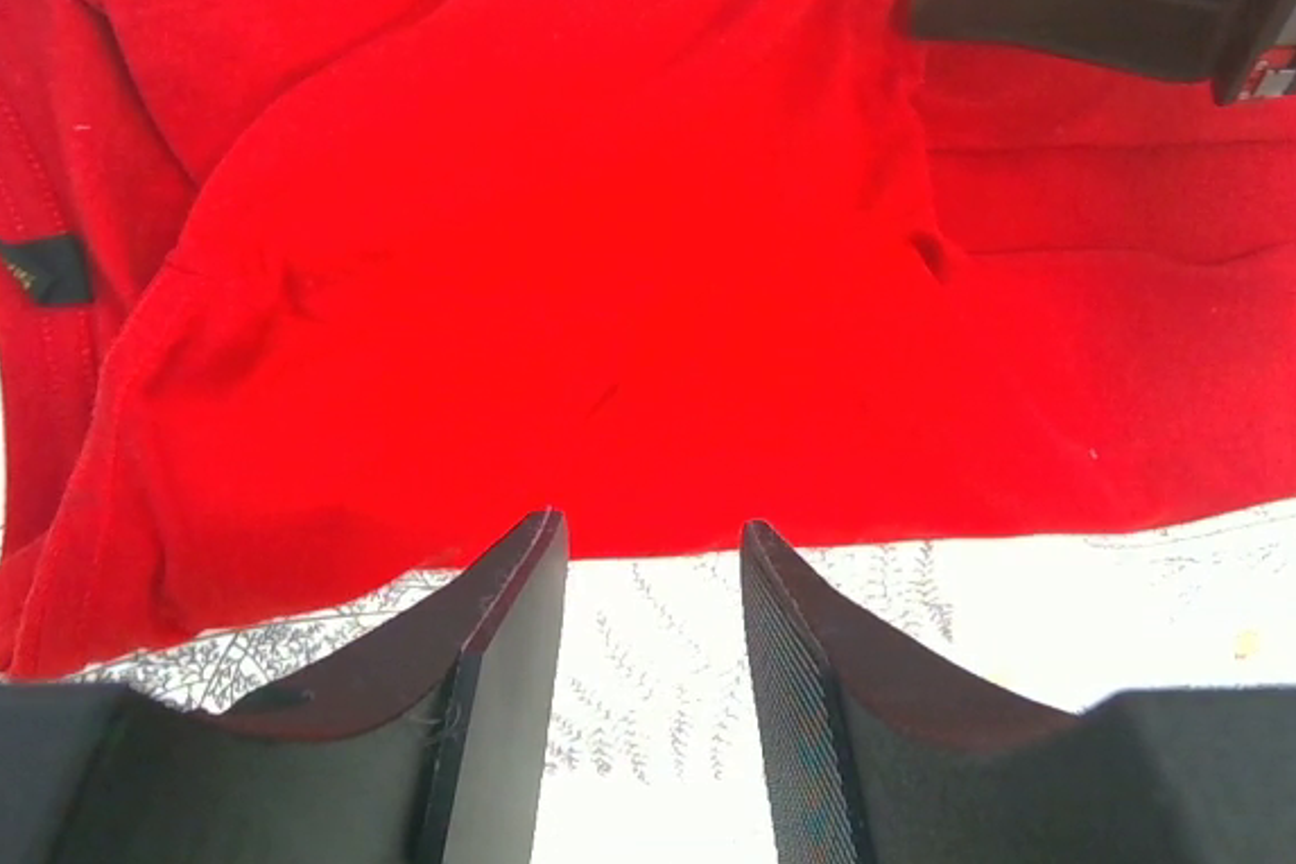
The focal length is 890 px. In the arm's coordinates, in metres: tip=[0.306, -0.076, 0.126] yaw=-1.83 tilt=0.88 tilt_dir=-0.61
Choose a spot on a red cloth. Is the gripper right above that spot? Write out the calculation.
Red cloth: pixel (494, 200)
Going straight down, the gripper lands at: (522, 476)
Offset right in the image ≈ -0.006 m
Offset up in the image ≈ 0.070 m
Image right, in the arm's axes = (cos(yaw), sin(yaw)) = (cos(-1.83), sin(-1.83)) = (-0.256, -0.967)
Image up, in the arm's axes = (-sin(yaw), cos(yaw)) = (0.967, -0.256)
Move = offset right × image right + offset up × image up = -0.006 × (-0.256, -0.967) + 0.070 × (0.967, -0.256) = (0.069, -0.012) m
Target = tip + move = (0.306, -0.076) + (0.069, -0.012) = (0.375, -0.088) m
Length of the move = √(0.069² + (-0.012)²) = 0.070 m
Lined up (within 0.02 m)? 0.070 ≥ 0.02, so no
